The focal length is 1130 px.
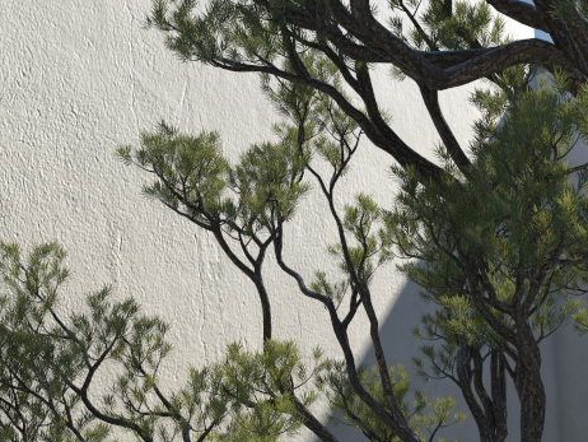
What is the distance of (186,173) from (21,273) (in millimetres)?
551

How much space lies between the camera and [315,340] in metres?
4.12

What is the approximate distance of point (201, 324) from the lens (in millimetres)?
3637

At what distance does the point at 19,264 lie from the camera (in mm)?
2813

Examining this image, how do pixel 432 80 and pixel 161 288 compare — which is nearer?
pixel 432 80

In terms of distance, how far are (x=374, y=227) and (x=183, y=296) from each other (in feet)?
3.87

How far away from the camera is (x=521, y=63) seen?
231 centimetres

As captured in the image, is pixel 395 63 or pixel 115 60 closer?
pixel 395 63

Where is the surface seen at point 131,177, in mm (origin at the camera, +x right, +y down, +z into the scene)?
(-479, -124, 3477)

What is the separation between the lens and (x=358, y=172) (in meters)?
4.49

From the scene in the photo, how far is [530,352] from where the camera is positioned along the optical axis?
2.23 meters

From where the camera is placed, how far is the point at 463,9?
2862mm

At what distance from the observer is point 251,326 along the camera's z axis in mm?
3835

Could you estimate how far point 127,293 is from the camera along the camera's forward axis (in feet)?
11.1

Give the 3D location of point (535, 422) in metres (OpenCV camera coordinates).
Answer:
(0.52, 0.44, 2.39)

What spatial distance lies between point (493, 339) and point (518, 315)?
25 centimetres

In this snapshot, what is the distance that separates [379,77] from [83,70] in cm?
164

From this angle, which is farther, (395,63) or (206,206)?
(206,206)

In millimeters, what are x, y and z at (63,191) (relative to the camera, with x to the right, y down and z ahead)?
(-636, -76, 3254)

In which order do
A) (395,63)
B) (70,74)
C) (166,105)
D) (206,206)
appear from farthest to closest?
1. (166,105)
2. (70,74)
3. (206,206)
4. (395,63)

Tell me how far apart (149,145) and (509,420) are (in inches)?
128

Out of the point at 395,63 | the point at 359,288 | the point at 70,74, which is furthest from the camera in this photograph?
the point at 70,74

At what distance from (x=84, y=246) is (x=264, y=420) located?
1.14 metres
